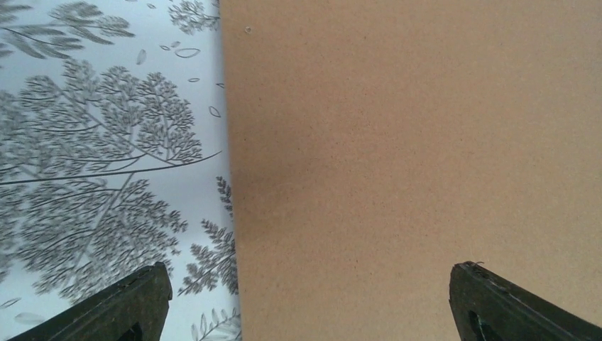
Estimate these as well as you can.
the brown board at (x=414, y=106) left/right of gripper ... right
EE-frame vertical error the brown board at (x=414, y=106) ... 29 mm up
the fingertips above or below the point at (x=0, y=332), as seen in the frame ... above
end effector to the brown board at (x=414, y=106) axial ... 107 mm
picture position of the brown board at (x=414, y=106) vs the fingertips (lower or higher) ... higher
